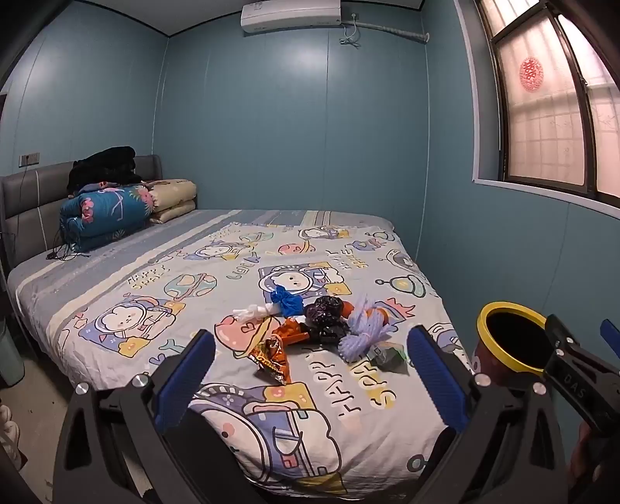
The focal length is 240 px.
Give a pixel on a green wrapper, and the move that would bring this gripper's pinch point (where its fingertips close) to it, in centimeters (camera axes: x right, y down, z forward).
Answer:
[390,357], offset (14.3, 13.2, 25.5)

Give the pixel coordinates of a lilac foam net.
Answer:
[362,330]

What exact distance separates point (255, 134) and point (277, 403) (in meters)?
2.04

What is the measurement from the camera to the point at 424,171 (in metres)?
1.69

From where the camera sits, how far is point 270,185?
1.95 metres

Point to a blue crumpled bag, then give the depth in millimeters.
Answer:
(287, 302), 552 millimeters

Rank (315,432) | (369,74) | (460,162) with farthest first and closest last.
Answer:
(369,74), (460,162), (315,432)

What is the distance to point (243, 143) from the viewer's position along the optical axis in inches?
72.68

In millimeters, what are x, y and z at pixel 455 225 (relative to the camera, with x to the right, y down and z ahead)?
(856, -223, 1208)

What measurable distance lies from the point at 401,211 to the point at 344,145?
2.348ft

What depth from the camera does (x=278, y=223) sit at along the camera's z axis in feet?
4.95

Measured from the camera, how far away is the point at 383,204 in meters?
1.85

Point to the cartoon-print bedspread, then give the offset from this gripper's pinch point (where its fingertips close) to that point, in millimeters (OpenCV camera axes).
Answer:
(163,295), offset (-439, 60, 481)

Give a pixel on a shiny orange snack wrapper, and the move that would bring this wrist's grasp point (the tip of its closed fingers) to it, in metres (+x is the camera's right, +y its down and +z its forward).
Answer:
[271,359], offset (-0.066, 0.131, 0.257)

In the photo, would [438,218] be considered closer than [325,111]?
Yes

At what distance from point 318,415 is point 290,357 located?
0.458 feet

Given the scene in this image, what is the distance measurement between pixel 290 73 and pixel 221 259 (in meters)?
1.75

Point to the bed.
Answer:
(84, 352)

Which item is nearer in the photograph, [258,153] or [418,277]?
[418,277]

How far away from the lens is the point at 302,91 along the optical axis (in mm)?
1609

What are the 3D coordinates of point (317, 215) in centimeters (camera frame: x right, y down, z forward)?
(5.2, -35.5, 174.2)

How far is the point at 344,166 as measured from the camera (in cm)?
180.2

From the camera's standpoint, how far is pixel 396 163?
1.72 metres
